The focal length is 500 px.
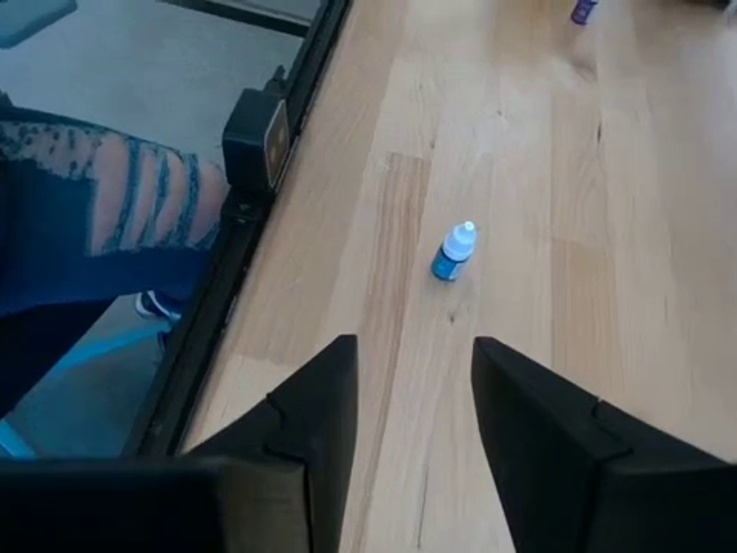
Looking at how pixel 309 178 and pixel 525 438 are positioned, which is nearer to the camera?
pixel 525 438

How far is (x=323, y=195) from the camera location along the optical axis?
34.2 centimetres

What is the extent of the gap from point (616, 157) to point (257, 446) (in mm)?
425

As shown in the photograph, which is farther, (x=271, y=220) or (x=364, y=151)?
(x=364, y=151)

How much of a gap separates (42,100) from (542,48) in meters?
1.401

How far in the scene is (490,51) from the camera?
45.3 centimetres

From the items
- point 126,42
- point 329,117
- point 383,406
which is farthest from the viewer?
point 126,42

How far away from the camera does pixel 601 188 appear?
0.385m

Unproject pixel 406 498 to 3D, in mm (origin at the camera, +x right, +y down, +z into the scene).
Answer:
(19, 112, 253)

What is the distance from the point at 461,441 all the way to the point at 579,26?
0.441 m

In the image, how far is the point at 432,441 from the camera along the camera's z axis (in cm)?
26.9

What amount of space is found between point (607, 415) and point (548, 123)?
1.290ft

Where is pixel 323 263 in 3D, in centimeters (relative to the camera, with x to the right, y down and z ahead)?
(-2.8, -0.8, 31.5)

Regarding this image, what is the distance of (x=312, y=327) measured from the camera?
0.292 m

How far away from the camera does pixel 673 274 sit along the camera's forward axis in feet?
1.156

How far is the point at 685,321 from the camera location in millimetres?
333

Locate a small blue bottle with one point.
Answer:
[453,249]

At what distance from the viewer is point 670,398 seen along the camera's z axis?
0.302 m
